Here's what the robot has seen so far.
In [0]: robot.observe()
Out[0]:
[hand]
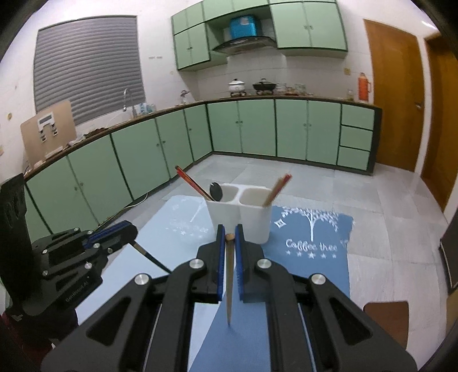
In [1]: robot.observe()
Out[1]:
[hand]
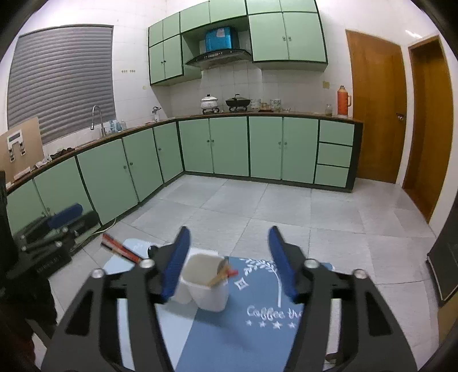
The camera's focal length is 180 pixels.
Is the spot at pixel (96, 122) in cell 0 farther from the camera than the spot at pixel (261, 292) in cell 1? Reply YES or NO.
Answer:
YES
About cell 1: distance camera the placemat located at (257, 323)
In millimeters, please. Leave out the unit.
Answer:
266
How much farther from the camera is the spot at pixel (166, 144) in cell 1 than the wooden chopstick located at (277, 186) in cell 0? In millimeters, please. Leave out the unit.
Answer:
1692
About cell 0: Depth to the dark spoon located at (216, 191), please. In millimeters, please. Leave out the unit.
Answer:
425
